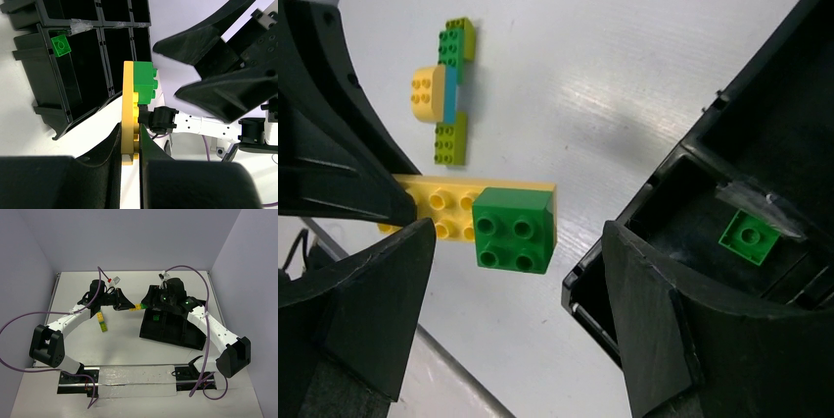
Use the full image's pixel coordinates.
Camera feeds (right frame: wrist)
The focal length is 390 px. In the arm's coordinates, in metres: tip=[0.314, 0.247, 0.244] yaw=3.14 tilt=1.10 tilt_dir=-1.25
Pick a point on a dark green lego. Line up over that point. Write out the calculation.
Dark green lego: pixel (515, 227)
Going straight down, the gripper lands at: (531, 228)
Error right in the picture ≈ -0.006 m
Error up in the picture ≈ 0.000 m
Picture right, in the arm's axes = (cos(yaw), sin(yaw)) = (cos(3.14), sin(3.14)) = (-1.000, 0.002)
Picture up, in the arm's axes = (-sin(yaw), cos(yaw)) = (-0.002, -1.000)
Move = error right × picture right + error up × picture up = -0.006 × (-1.000, 0.002) + 0.000 × (-0.002, -1.000) = (0.006, 0.000) m
New position = tip + move = (0.314, 0.247) + (0.006, 0.000) = (0.320, 0.247) m
Length of the move = √(0.006² + 0.000²) = 0.006 m
Lined up already (within 0.02 m)? 0.006 < 0.02, so yes
